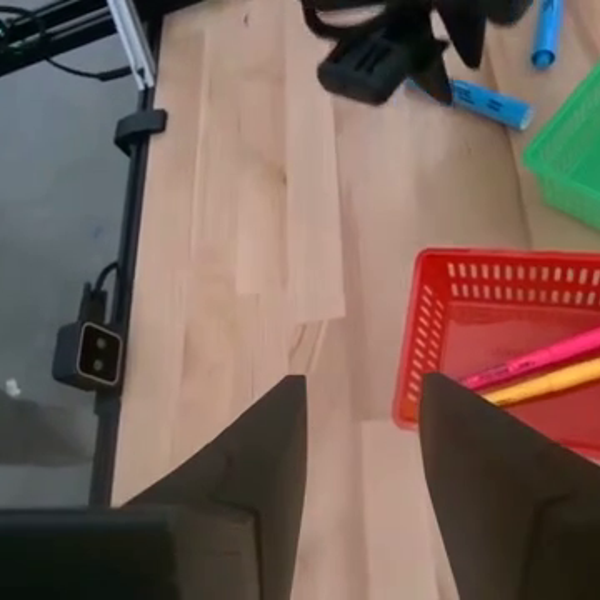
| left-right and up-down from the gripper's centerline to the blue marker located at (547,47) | right by 16.8 centimetres, up by 9.5 centimetres |
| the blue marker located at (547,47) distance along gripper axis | 36.1 centimetres |
